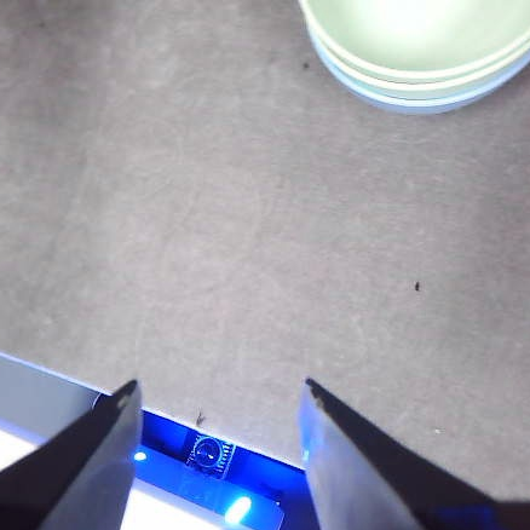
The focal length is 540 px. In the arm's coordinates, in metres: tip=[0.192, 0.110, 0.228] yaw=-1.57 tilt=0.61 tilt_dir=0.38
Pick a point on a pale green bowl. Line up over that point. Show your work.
Pale green bowl: at (402, 41)
Where the gripper would land: (308, 395)
Gap right in the picture ≈ 0.067 m
Gap up in the picture ≈ 0.226 m
Picture right, in the arm's axes = (cos(yaw), sin(yaw)) = (cos(-1.57), sin(-1.57)) = (0.001, -1.000)
Picture up, in the arm's axes = (-sin(yaw), cos(yaw)) = (1.000, 0.001)
Move = gap right × picture right + gap up × picture up = 0.067 × (0.001, -1.000) + 0.226 × (1.000, 0.001) = (0.226, -0.067) m
Goal = tip + move = (0.192, 0.110) + (0.226, -0.067) = (0.418, 0.043) m
Length of the move = √(0.226² + (-0.067)²) = 0.236 m
Lined up already (within 0.02 m)? 0.236 ≥ 0.02, so no
